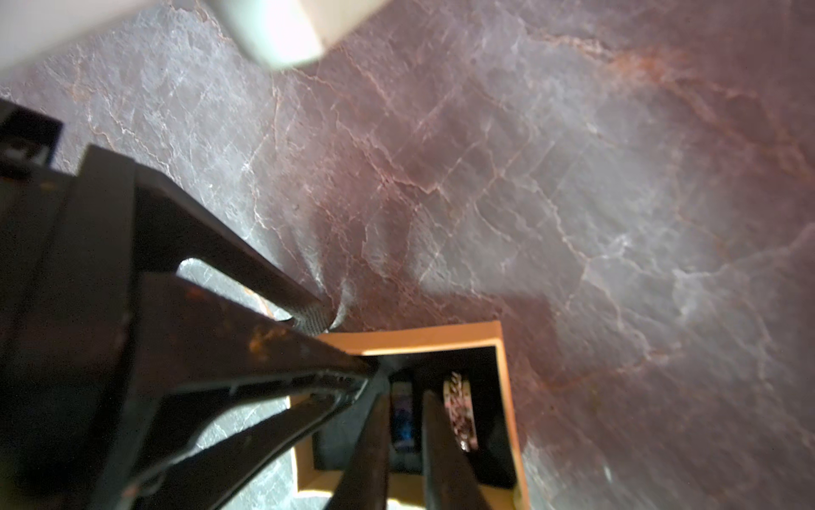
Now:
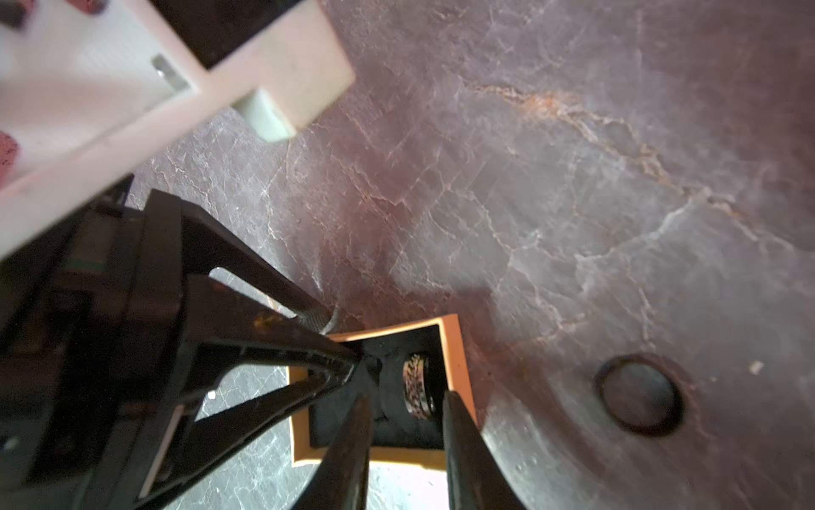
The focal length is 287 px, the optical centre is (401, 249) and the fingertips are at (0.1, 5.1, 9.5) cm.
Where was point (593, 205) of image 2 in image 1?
[703, 207]
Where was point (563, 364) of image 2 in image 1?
[648, 402]
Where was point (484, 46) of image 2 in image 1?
out of view
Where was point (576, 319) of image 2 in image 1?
[670, 349]
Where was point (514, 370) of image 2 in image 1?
[584, 406]
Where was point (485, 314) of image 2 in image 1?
[549, 337]
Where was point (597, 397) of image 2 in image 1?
[691, 442]
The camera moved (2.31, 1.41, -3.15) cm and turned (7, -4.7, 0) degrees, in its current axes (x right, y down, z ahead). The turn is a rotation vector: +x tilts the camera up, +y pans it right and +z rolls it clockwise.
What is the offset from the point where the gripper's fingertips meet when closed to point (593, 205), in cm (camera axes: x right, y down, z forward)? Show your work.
Match in image 1: (703, 207)
Lens distortion: small
Without the rotation = (703, 207) rotated by (-7, 4.7, 0) degrees = (754, 240)
Disparity in x = 754 - 593 = 161 px
Pixels from centre = 754 - 401 = 353 px
Depth = (focal length × move right - pixels from centre × move ahead) / disparity = (287 × 2.31 - 353 × (-3.15)) / 161 = (662.97 - (-1111.95)) / 161 = 1774.92 / 161 = 11.0 cm
Right of the camera = (x - centre x) × depth / focal length = (593 - 401) × 11.0 / 287 = 7.4 cm
Down from the camera = (y - centre y) × depth / focal length = (205 - 249) × 11.0 / 287 = -1.7 cm
From the fingertips = (right, down, depth) - fingertips = (7.4, -1.7, 11.0) - (0.1, 5.1, 9.5) = (7.3, -6.8, 1.5) cm
Between the fingers? no
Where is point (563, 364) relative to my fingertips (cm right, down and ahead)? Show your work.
Match in image 1: (648, 402)
Lens distortion: small
Without the rotation = (648, 402) rotated by (-7, 4.7, 0) degrees = (716, 466)
Disparity in x = 716 - 563 = 153 px
Pixels from centre = 716 - 401 = 315 px
Depth = (focal length × move right - pixels from centre × move ahead) / disparity = (287 × 2.31 - 315 × (-3.15)) / 153 = (662.97 - (-992.25)) / 153 = 1655.22 / 153 = 10.8 cm
Right of the camera ≈ 6.1 cm
Down from the camera ≈ 4.0 cm
From the fingertips = (right, down, depth) - fingertips = (6.1, 4.0, 10.8) - (0.1, 5.1, 9.5) = (6.0, -1.1, 1.3) cm
Between the fingers? no
